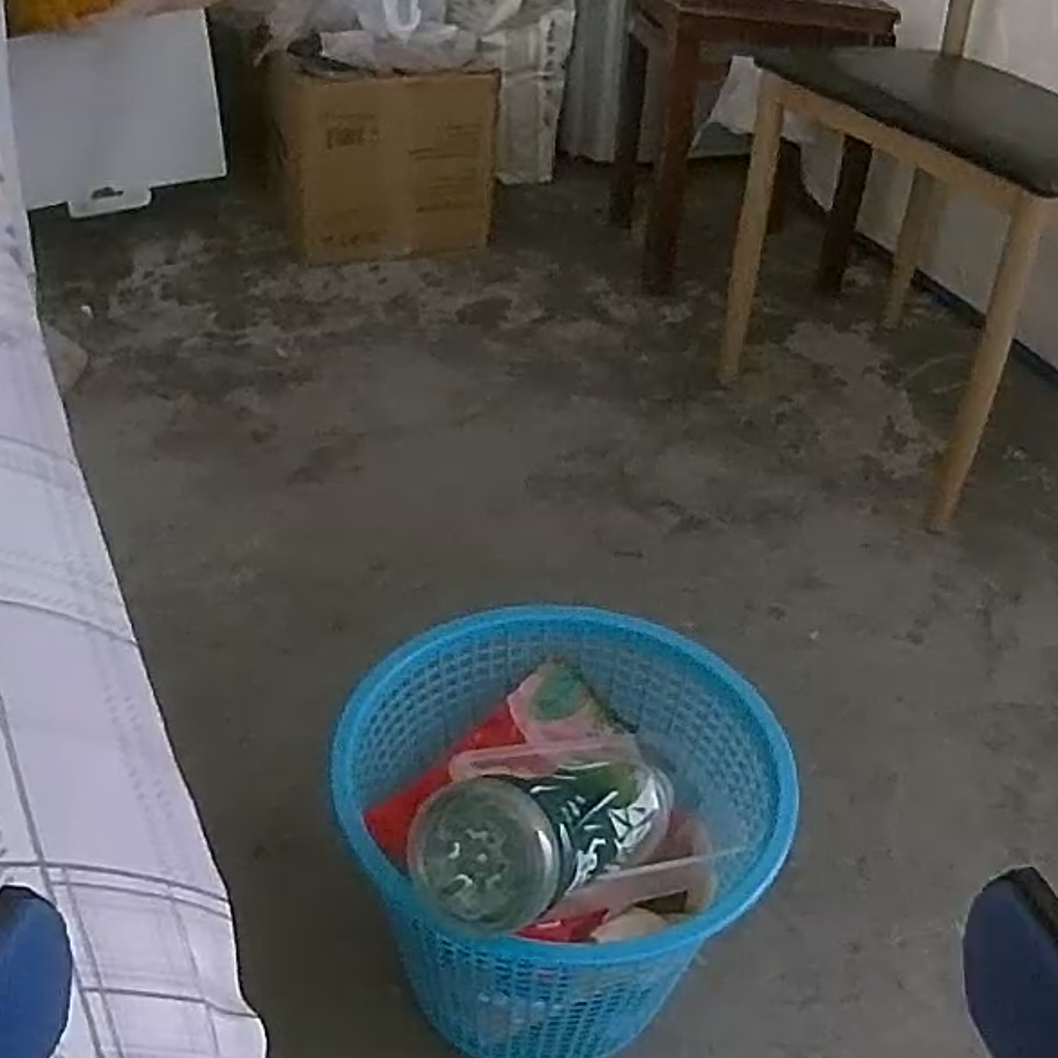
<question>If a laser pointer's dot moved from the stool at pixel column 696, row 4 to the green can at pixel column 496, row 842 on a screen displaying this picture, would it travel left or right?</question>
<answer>Left</answer>
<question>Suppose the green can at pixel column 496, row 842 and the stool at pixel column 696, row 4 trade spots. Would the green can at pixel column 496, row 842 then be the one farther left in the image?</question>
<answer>No</answer>
